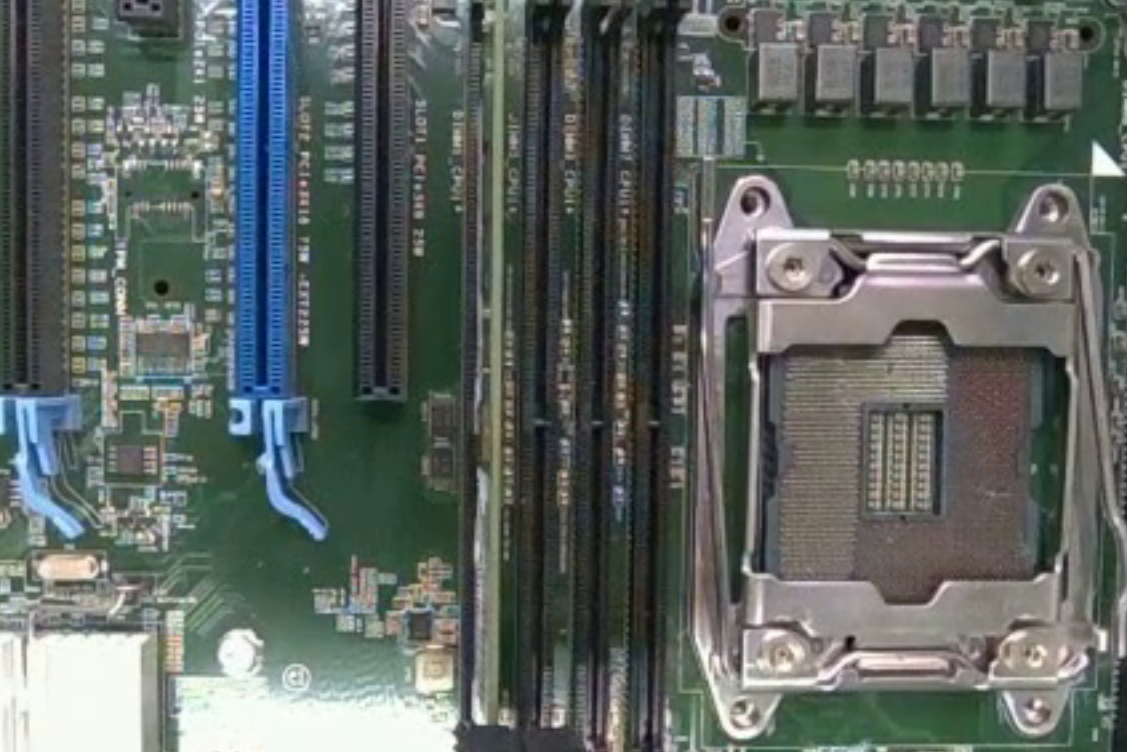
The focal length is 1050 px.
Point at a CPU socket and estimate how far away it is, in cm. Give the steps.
Pixel: (909, 526)
Opposite edges: (912, 236), (912, 689)
Size in the image = 689 - 236 = 453 px
True size: about 8.2 cm
Distance from the camera = focal length * true size / size in the image = 1050 * 8.2 / 453 = 19.0 cm
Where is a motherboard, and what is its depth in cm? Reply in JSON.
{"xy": [299, 286], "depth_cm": 18.8}
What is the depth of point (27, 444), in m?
0.174
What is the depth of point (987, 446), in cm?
19.1
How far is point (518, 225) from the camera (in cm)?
18.8
